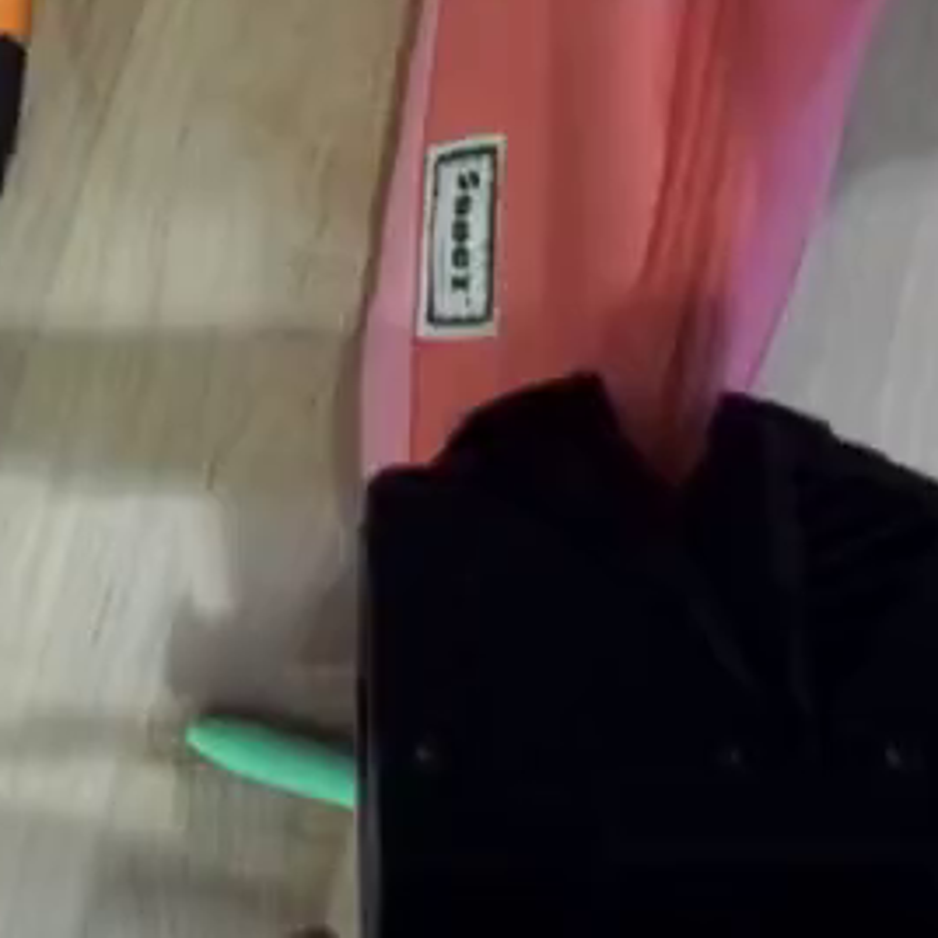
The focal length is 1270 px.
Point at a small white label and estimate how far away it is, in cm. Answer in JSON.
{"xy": [467, 162], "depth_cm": 22.8}
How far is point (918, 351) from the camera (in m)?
0.290
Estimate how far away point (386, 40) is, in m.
0.286
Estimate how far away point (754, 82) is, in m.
0.195
